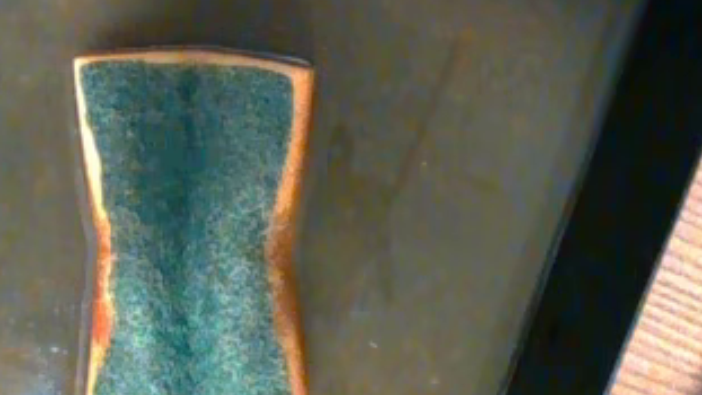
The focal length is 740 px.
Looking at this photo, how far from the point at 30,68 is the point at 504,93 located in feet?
0.390

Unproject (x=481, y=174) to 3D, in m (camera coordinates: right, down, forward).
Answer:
(0.034, -0.006, 0.196)

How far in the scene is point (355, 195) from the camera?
7.56 inches

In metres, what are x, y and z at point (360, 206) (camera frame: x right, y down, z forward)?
(0.002, 0.003, 0.192)

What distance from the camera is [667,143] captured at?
17.3 cm

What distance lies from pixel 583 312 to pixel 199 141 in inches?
3.99

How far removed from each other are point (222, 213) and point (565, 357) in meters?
0.092

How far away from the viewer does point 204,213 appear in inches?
6.44

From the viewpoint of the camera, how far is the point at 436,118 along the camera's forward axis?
192 mm

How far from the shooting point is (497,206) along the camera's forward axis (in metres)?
0.197

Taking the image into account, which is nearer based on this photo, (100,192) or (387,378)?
(100,192)

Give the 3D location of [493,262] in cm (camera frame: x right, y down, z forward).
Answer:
(3.8, 1.8, 19.9)

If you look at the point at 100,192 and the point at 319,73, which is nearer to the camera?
the point at 100,192

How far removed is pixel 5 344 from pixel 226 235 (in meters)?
0.072

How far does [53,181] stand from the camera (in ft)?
0.594

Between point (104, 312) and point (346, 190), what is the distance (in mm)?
68

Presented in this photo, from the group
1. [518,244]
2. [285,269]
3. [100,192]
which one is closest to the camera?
[100,192]

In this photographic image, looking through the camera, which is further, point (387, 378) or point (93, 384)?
point (387, 378)

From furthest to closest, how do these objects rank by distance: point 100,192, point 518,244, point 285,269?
1. point 518,244
2. point 285,269
3. point 100,192

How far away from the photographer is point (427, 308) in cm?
19.9

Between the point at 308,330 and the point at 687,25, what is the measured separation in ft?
0.387

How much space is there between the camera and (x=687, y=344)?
214 millimetres

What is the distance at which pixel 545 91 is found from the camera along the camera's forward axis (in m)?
0.195
